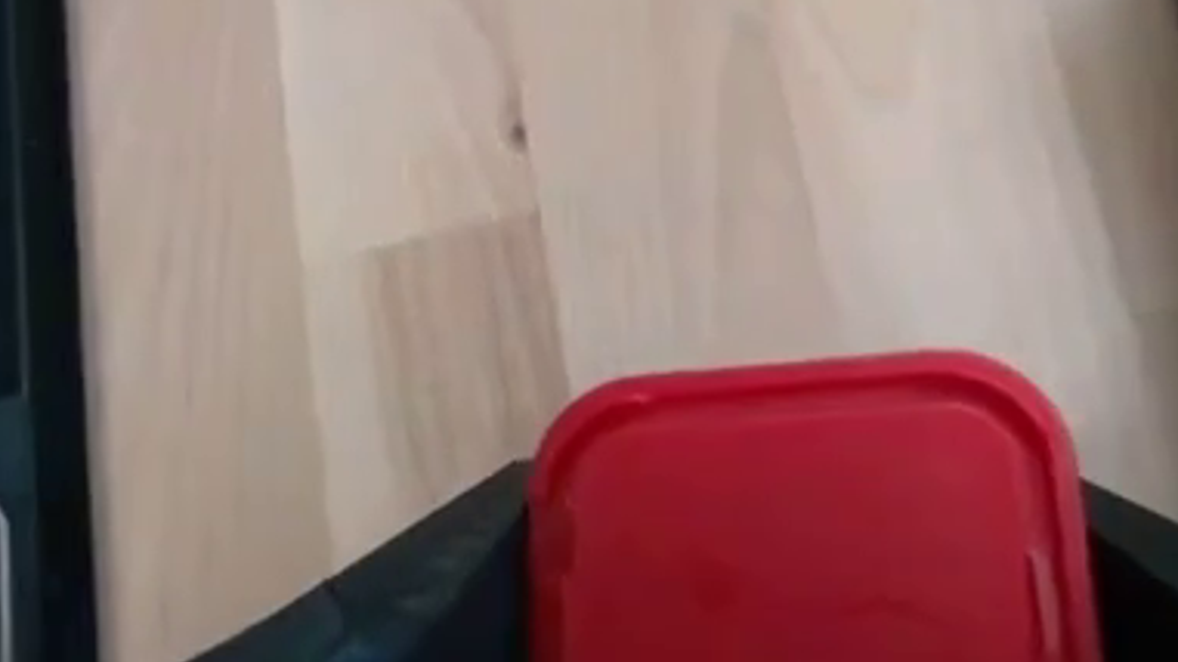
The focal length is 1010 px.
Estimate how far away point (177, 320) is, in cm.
19.0
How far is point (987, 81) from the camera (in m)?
0.172
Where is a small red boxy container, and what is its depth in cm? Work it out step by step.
Location: (817, 651)
Endpoints: (536, 626), (1092, 626)
Size in pixels = 1092 − 536 = 556 px
Physical size ≈ 4.5 cm
Distance = focal length × physical size / size in pixels = 1010 × 4.5 / 556 = 8.2 cm
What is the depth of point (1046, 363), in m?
0.161
